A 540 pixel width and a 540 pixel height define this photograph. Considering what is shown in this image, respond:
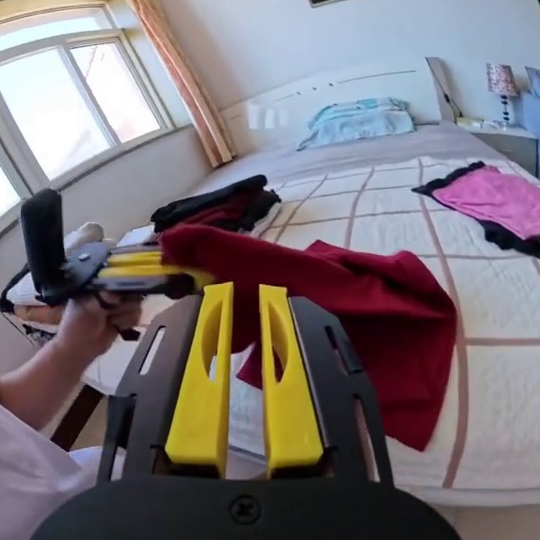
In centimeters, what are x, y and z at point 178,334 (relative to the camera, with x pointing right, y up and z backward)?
(-3.4, -2.3, -8.6)

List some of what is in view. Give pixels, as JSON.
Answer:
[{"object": "red shirt", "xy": [378, 313]}]

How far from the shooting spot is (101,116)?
1553mm

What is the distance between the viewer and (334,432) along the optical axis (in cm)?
5.8

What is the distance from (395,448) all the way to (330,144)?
180.2 cm

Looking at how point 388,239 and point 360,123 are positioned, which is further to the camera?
point 360,123

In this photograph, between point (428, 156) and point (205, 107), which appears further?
point (205, 107)

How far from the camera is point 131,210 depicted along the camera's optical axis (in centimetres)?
155.6

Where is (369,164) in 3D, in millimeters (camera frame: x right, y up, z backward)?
(422, 461, -1011)

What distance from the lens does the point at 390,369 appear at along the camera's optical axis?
262mm

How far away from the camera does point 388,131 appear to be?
1.479m

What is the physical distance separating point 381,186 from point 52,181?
184.7 cm

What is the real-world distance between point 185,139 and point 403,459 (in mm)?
2469

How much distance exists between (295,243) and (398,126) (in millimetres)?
1470

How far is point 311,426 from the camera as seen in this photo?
0.195ft

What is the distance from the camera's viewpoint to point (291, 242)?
0.630 meters

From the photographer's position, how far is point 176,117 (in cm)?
215.5
